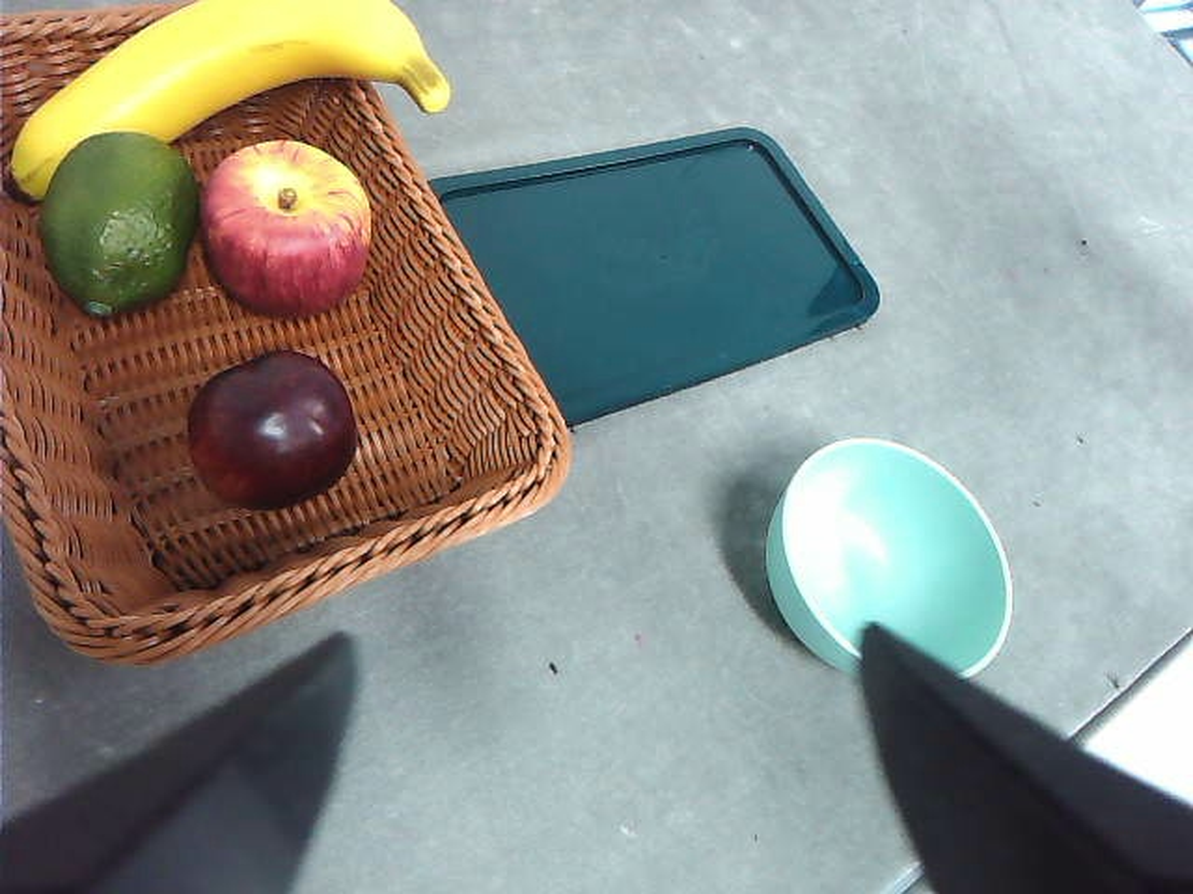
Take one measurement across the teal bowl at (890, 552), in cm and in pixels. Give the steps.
Actual span ≈ 11.7 cm
Opposite edges: (765, 552), (1005, 559)
Apparent span = √((1005 - 765)² + (559 - 552)²) = 240 px
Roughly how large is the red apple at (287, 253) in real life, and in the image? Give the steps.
Actual span ≈ 7.2 cm
Opposite edges: (287, 142), (287, 315)
Apparent span = 315 - 142 = 173 px
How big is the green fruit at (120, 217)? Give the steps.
Actual span ≈ 7.4 cm
Opposite edges: (120, 133), (120, 311)
Apparent span = 311 - 133 = 178 px
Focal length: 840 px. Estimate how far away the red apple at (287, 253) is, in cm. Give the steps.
Depth = focal length · actual span / apparent span = 840 · 7.2 / 173 = 35.0 cm
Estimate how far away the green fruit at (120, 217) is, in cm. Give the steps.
Depth = focal length · actual span / apparent span = 840 · 7.4 / 178 = 34.9 cm
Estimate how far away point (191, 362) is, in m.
0.374
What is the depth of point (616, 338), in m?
0.465
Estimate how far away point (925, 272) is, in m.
0.582
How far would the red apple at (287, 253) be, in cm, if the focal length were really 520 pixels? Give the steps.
Depth = focal length · actual span / apparent span = 520 · 7.2 / 173 = 21.6 cm
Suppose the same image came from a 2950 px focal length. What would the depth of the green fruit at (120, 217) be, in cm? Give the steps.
Depth = focal length · actual span / apparent span = 2950 · 7.4 / 178 = 122.6 cm
